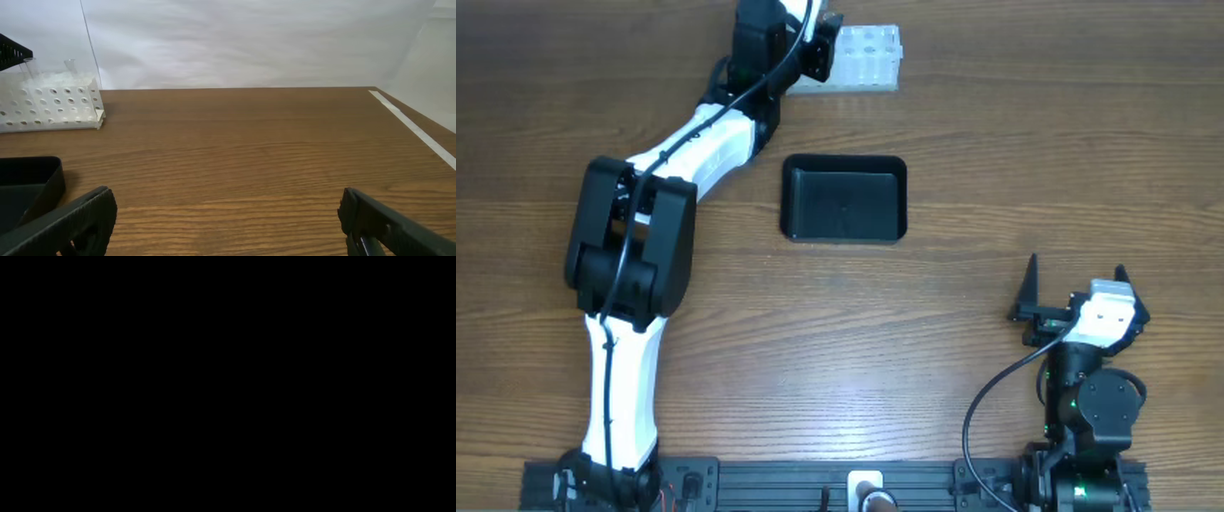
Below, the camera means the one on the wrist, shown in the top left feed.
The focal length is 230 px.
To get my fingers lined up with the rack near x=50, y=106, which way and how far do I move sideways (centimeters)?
left by 31.3

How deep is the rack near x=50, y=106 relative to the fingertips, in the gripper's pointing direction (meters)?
0.295

